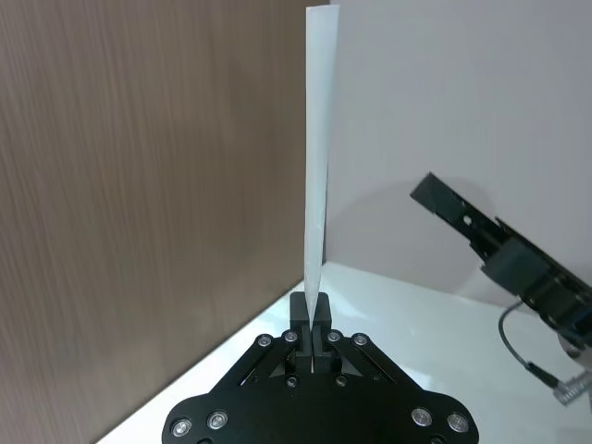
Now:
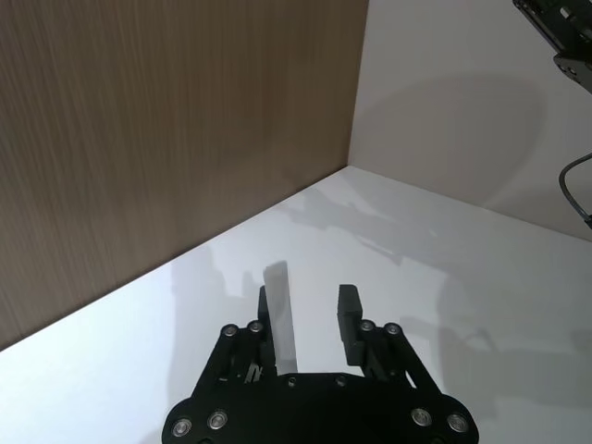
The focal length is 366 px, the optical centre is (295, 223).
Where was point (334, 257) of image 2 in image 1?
hidden
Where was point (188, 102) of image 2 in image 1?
[169, 243]
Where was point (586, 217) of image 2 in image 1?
[526, 363]
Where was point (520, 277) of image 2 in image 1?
[499, 370]
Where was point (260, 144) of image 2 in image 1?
[239, 262]
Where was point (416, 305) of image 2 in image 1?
hidden
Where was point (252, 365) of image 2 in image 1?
on the gripper
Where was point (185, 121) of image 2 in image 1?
[167, 260]
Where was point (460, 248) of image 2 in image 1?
[439, 342]
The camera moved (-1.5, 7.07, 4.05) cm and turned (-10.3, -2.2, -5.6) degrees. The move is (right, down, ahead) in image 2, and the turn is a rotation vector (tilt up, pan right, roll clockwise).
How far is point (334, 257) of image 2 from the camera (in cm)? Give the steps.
Same point in image 1: hidden, so can't triangulate
Estimated depth ≈ 53.2 cm
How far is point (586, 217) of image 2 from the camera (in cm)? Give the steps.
Same point in image 1: (526, 363)
Lens distortion: small
Without the rotation = (526, 363) rotated by (10.3, 2.2, 5.6) degrees = (521, 316)
Disparity in y = 316 − 217 = 99 px
Pixels from centre = 316 − 223 = 93 px
Depth = (focal length × move down − pixels from centre × move ahead) ÷ disparity = (366 × 7.07 − 93 × 4.05) ÷ 99 = (2587.62 − 376.65) ÷ 99 = 2210.97 ÷ 99 = 22.3 cm
